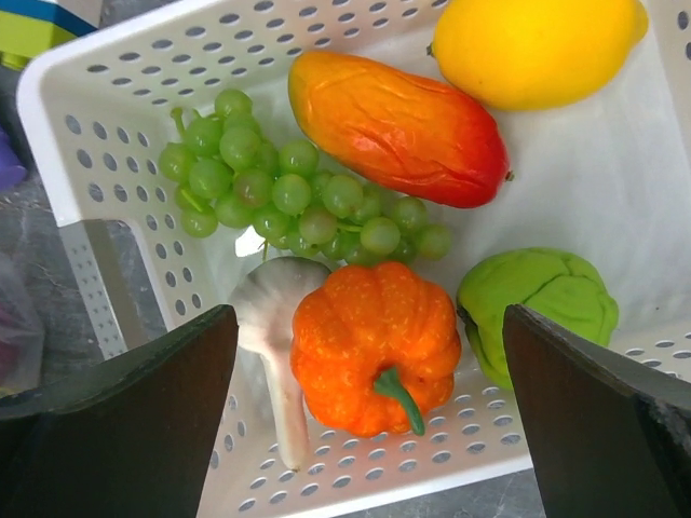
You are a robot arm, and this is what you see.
depth to the red-orange mango at pixel <400, 130>:
0.202 m
point-to-point distance the spot at <276, 476>–the green vegetable at pixel <540, 297>:
0.146 m
distance from camera to the lemon at pixel <534, 38>:
0.187 m
camera depth of the spot at <375, 458>:
0.212 m
